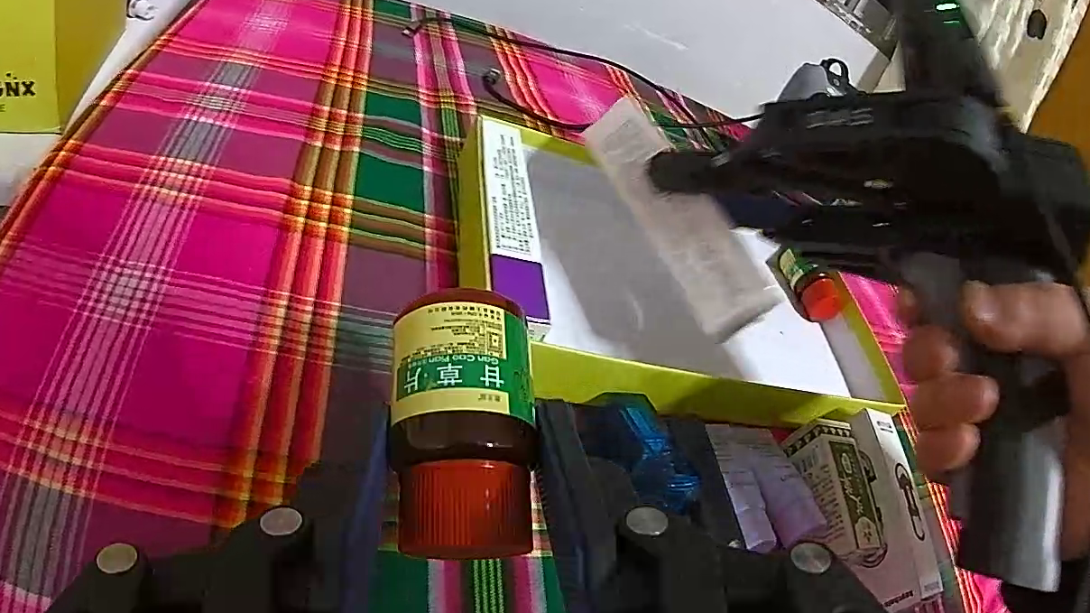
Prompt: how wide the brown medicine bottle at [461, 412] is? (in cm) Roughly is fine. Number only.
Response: 3

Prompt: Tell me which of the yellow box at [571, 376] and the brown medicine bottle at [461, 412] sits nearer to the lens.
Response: brown medicine bottle

